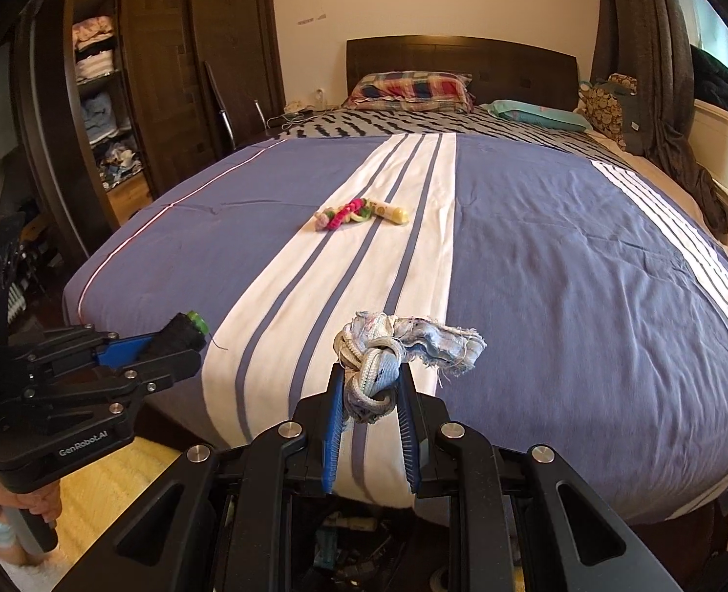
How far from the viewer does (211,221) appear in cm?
46.1

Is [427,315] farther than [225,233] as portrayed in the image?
No

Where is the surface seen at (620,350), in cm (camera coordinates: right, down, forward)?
(21.7, 4.5, 18.3)

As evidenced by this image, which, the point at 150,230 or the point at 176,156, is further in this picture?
the point at 176,156

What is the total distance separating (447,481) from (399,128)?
1134 mm

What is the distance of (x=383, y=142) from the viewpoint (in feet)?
2.490

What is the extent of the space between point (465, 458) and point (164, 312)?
34.1 cm

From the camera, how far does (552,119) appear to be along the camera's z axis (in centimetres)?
107.5

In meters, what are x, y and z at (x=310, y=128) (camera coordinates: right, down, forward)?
(-0.220, -0.686, 1.086)

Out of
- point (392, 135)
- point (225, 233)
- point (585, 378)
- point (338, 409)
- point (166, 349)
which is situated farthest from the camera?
point (392, 135)

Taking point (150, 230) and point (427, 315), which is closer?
point (427, 315)

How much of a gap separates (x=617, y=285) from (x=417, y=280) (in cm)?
22.8

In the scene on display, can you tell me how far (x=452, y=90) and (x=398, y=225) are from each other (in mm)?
1305

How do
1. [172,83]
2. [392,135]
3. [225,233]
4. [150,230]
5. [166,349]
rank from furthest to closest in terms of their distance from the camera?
[172,83] > [392,135] > [150,230] > [225,233] > [166,349]

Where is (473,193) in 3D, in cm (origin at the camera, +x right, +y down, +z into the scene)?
(17.1, -16.1, 43.2)

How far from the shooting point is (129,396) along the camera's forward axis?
0.338 ft

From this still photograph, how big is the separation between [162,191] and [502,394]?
1620 millimetres

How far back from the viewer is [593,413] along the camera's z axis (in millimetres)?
157

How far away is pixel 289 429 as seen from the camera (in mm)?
74

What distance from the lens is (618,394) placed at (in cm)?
15.8

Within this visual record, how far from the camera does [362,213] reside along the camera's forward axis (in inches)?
15.12

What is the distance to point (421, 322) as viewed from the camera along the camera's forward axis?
136mm

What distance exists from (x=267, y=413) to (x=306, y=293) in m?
0.117
